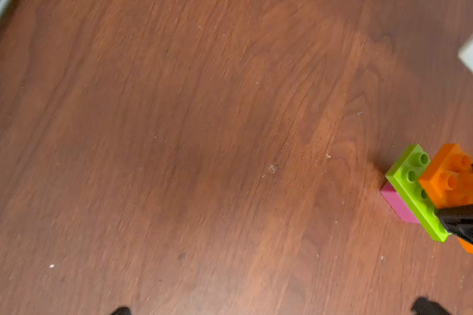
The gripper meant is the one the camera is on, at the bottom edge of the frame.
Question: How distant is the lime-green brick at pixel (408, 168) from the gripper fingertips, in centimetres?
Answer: Roughly 15.0 centimetres.

